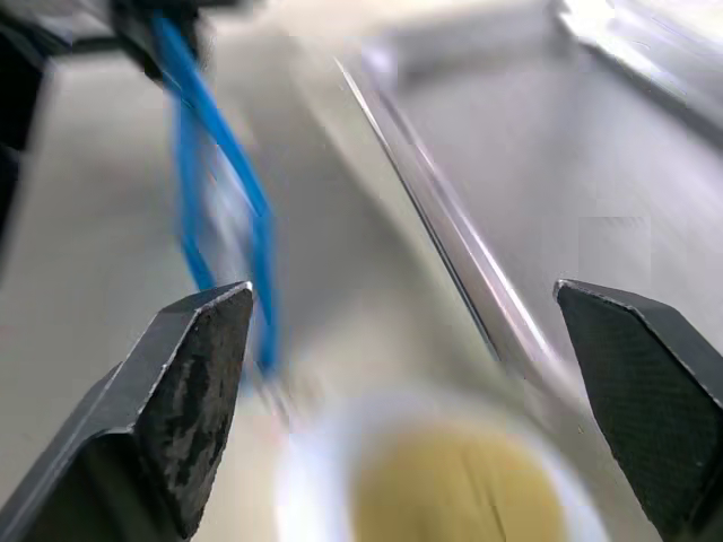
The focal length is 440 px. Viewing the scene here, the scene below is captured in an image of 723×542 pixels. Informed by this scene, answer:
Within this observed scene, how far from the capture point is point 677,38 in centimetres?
32.5

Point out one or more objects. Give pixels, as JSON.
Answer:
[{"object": "pack", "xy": [215, 147]}]

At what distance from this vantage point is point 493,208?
0.739ft

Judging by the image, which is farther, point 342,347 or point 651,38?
point 651,38

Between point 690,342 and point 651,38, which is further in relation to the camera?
point 651,38

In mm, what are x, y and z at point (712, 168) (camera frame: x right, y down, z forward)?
(189, -53, 234)

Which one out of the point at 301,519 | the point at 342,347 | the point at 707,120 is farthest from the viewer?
the point at 707,120

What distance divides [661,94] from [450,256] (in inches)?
7.92

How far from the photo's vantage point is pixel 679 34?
328mm

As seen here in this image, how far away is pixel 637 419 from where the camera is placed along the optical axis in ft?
0.237

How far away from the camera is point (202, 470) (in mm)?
70

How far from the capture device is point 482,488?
0.144m

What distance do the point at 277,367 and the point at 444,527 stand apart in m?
0.086

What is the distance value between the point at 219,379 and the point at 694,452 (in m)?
0.074

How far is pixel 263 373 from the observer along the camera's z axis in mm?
182

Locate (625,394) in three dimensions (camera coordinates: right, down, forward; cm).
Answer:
(4.6, 2.2, 7.6)

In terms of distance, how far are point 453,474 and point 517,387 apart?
1.57 inches

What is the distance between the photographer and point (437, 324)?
0.185 m
